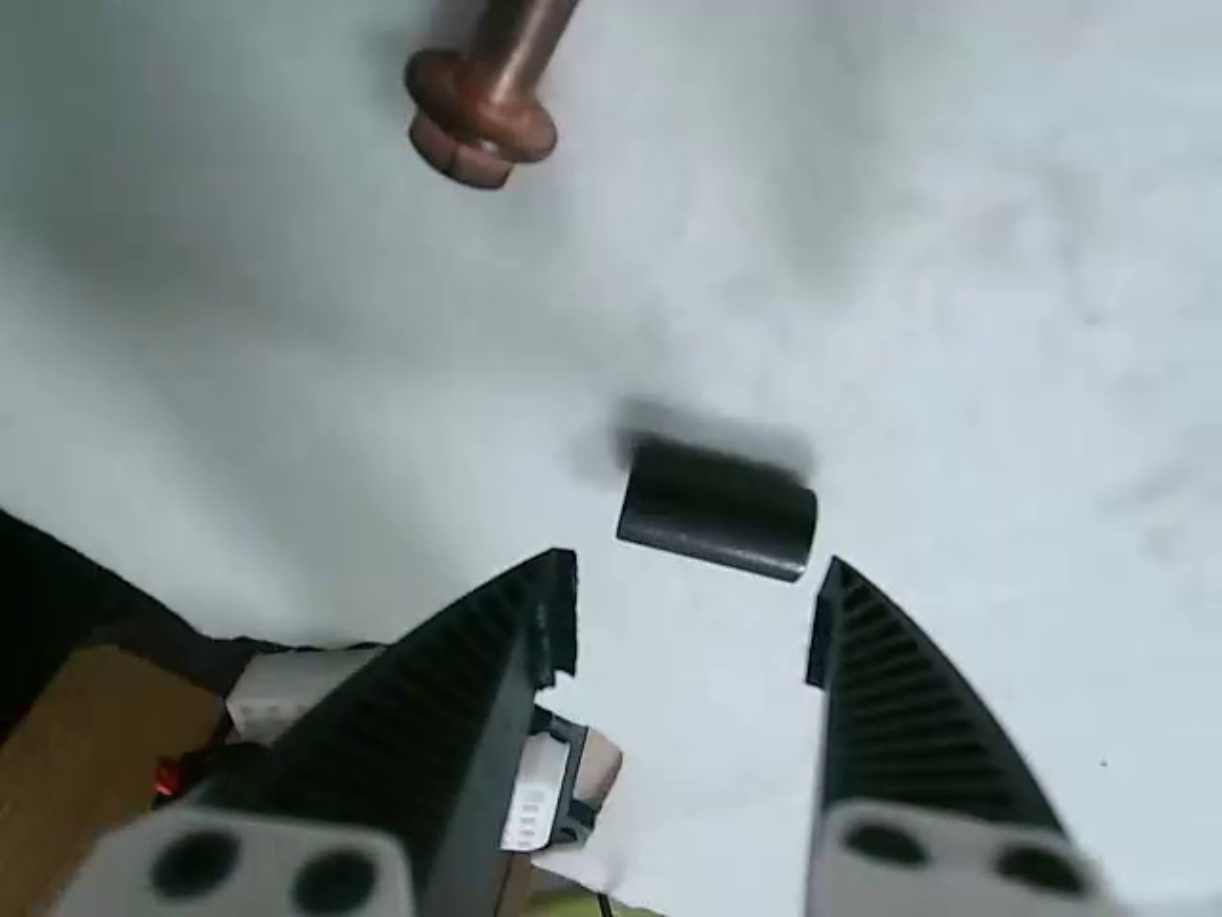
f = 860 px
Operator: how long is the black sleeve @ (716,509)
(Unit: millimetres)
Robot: ~35 mm
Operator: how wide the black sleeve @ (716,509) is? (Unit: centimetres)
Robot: ~2.0 cm
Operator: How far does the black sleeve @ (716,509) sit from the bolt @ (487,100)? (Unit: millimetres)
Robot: ~80 mm
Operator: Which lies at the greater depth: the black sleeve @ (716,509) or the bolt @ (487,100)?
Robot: the black sleeve
